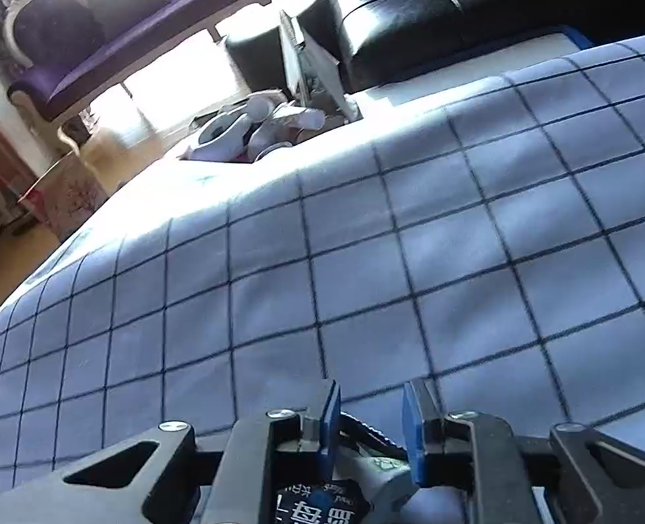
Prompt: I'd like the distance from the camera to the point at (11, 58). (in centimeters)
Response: 206.1

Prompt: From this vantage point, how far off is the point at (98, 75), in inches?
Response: 80.1

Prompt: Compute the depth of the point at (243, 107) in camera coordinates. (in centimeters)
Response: 70.5

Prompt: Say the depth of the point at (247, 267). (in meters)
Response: 0.229

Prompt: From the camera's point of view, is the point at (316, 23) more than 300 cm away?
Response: No.

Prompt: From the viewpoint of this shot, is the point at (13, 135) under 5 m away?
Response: Yes.

